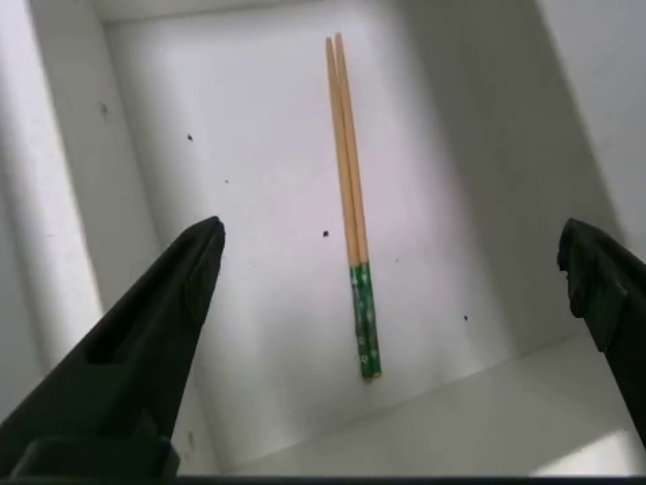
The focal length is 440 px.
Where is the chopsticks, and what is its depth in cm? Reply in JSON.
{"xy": [355, 216], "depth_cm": 30.1}
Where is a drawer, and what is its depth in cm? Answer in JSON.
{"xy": [16, 202], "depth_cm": 12.5}
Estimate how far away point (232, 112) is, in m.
0.29
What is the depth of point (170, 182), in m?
0.28
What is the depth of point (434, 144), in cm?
32.3
